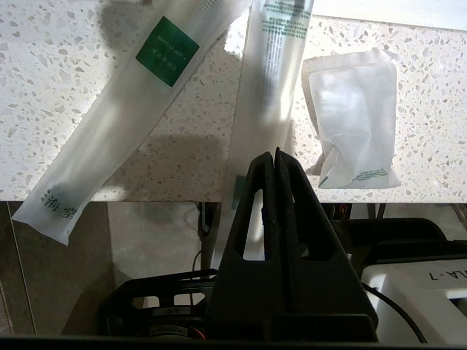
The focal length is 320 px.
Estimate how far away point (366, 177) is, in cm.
20.4
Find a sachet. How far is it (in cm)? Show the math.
Pixel: (354, 122)
Endpoints: (348, 53), (359, 188)
Size in pixels = √((359 − 348)² + (188 − 53)²) = 135 px
Physical size ≈ 8.6 cm
Distance = focal length × physical size ÷ size in pixels = 320 × 8.6 ÷ 135 = 20.4 cm
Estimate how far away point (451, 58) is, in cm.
21.2
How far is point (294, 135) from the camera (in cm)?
22.0
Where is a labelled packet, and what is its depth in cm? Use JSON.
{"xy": [131, 112], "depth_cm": 18.2}
